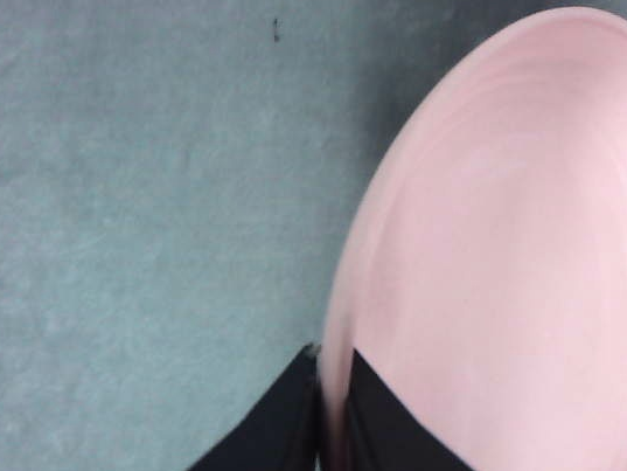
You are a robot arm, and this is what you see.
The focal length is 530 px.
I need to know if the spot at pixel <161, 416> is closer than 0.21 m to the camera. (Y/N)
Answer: N
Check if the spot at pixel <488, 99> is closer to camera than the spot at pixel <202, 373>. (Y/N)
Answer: Y
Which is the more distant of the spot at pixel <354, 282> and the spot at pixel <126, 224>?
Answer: the spot at pixel <126, 224>
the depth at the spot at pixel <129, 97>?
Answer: roughly 0.372 m
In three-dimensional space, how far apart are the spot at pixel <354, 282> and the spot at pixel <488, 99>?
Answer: roughly 0.073 m
